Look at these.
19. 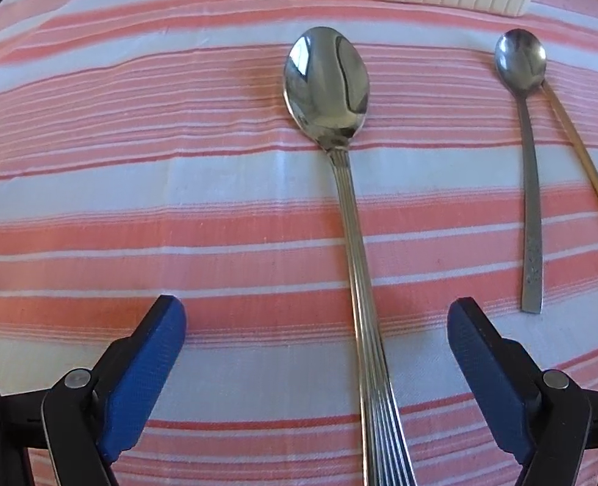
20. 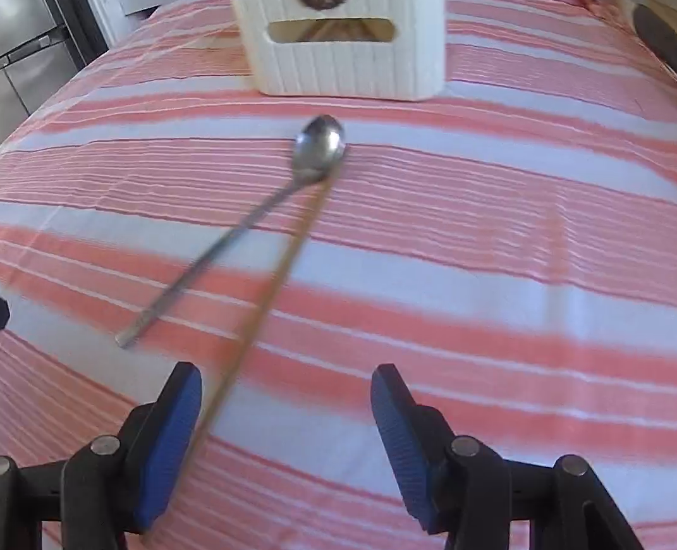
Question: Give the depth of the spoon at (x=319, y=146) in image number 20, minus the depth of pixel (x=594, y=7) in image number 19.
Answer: -0.052 metres

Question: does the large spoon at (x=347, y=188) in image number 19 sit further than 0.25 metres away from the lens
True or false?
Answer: false

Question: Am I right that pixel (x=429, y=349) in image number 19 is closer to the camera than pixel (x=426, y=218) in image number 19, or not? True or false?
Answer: true

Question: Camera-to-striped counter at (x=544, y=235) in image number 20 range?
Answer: 0.188 metres

